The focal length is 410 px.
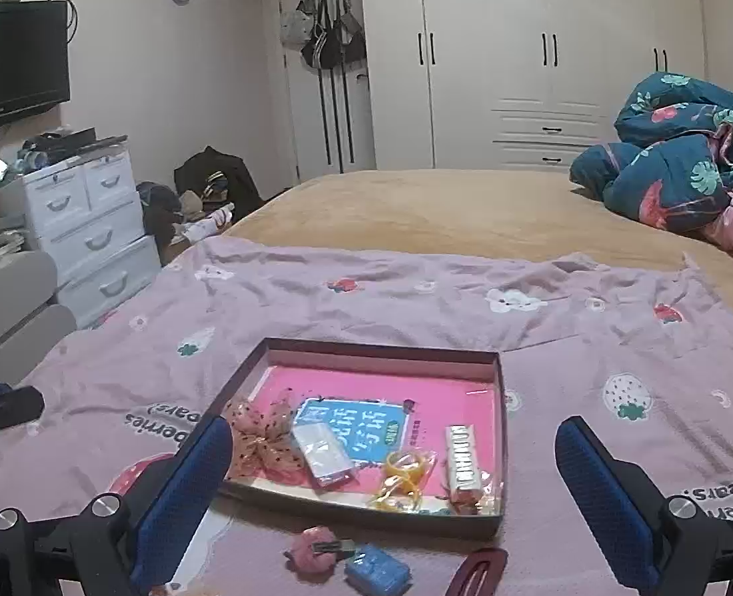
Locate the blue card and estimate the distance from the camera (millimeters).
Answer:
[357,424], 423 millimeters

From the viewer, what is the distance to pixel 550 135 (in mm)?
2318

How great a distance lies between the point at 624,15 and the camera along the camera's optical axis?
1768 mm

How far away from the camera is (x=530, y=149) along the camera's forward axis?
2401mm

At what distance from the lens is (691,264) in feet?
1.994

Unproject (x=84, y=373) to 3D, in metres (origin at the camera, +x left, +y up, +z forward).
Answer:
(0.436, -0.112, 0.514)

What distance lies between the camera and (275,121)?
128.50 inches

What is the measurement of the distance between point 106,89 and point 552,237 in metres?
2.081

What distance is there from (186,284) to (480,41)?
7.784 feet

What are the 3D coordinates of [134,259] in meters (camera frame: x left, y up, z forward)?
(0.964, 0.163, 1.503)

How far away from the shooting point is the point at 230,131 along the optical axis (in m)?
2.680

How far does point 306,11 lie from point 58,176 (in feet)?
8.584

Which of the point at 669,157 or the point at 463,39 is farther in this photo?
the point at 463,39

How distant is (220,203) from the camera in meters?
2.118

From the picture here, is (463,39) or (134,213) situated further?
(463,39)

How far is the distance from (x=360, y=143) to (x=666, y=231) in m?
2.716

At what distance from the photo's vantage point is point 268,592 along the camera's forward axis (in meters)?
0.254

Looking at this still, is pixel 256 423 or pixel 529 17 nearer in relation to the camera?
pixel 256 423
